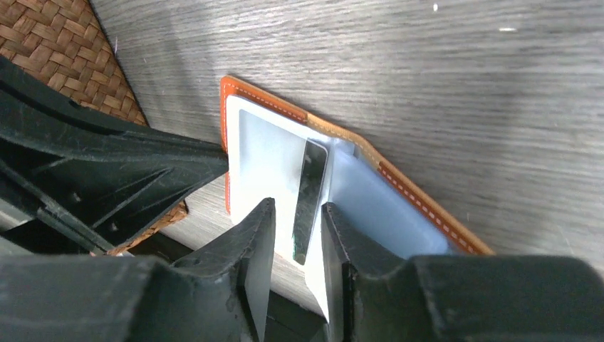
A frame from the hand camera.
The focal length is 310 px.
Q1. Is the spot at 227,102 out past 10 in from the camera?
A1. No

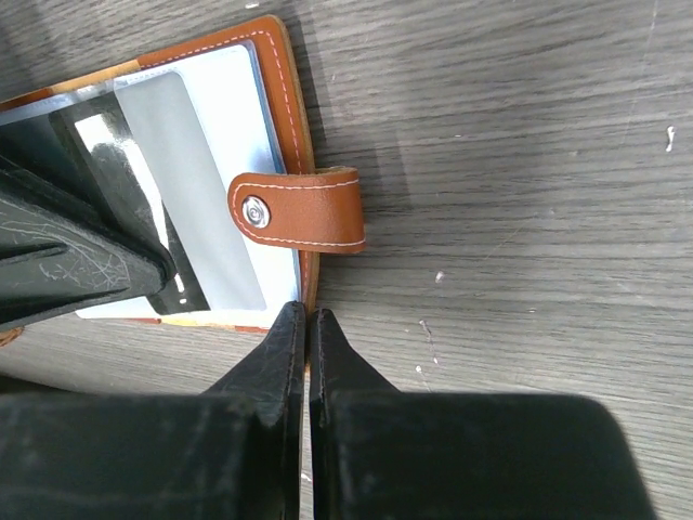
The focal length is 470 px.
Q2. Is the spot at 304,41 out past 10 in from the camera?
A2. No

